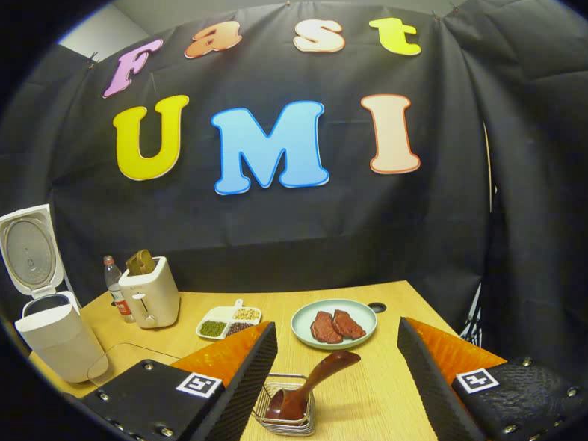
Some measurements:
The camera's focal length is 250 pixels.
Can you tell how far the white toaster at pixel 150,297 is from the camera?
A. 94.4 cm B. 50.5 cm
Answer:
B. 50.5 cm
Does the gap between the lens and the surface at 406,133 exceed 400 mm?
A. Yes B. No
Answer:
A. Yes
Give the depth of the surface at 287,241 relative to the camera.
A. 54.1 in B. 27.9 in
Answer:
B. 27.9 in
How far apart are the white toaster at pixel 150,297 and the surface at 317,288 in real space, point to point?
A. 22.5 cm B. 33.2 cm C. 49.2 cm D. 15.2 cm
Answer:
C. 49.2 cm
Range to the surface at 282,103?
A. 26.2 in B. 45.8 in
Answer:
A. 26.2 in
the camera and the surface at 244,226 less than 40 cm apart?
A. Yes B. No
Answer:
B. No
